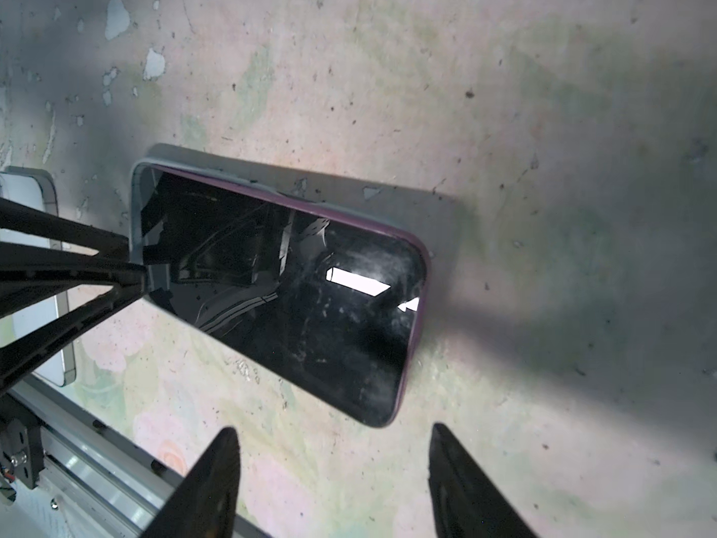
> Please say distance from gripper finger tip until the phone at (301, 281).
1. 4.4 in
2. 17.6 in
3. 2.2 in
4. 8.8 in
3
